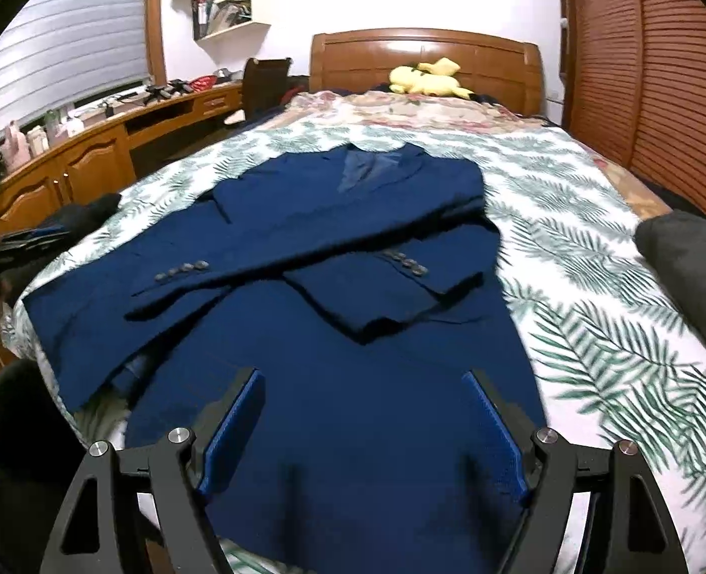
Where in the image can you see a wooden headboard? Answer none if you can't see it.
(426, 54)
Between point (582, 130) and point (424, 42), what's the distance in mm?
About 1056 mm.
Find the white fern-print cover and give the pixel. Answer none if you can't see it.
(590, 261)
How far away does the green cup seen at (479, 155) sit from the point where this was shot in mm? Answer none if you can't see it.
none
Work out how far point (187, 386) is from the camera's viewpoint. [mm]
About 149 mm.
